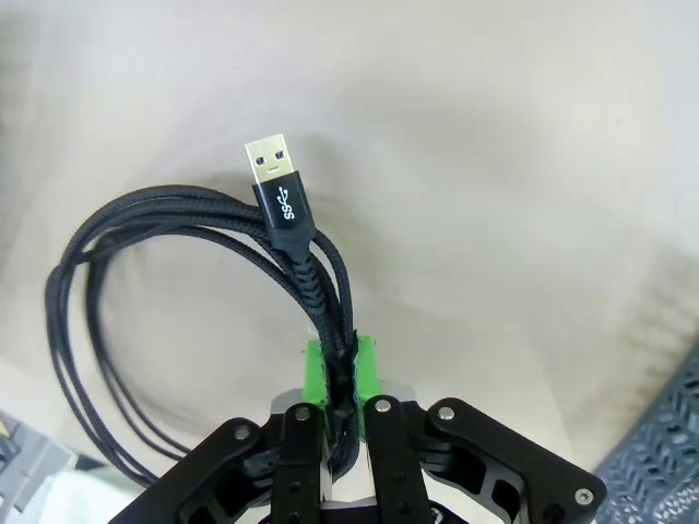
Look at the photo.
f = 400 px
Operator: What's the z-distance of point [612, 176] from the camera?
Robot: approximately 0.160 m
Operator: I need the actual distance from point [552, 348] to point [48, 322], not the on-screen one.
Robot: approximately 0.299 m
Operator: What's the z-distance of point [312, 130] from the camera?
Robot: approximately 0.152 m
Operator: Which is at less depth: point [363, 346] or point [552, 348]?
Robot: point [363, 346]
Operator: Camera-to-point [504, 348] range?
Robot: approximately 0.201 m
Operator: Camera-to-point [68, 428] range?
Robot: approximately 0.231 m
Operator: is point [48, 322] further away than 0.4 m from cam
Robot: nope
Operator: What distance separates point [504, 348] from point [312, 130]?
Robot: approximately 0.148 m
